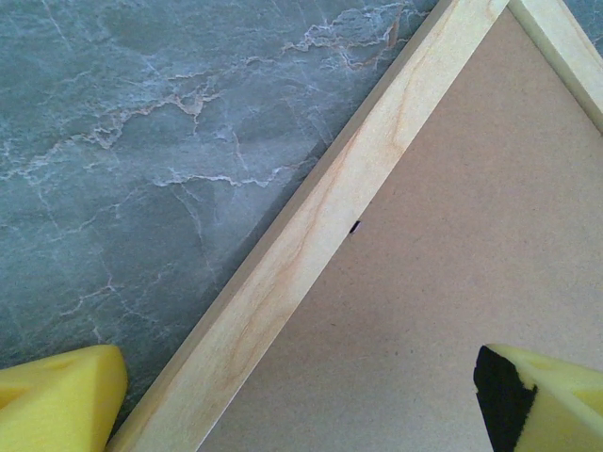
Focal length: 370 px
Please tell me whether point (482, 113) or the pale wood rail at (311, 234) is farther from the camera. point (482, 113)
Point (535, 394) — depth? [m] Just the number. 0.070
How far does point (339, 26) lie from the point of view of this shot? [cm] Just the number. 11.3
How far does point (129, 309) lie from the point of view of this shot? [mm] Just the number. 95
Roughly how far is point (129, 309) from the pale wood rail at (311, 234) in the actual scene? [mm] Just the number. 52
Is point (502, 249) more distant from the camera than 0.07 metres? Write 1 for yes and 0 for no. 1
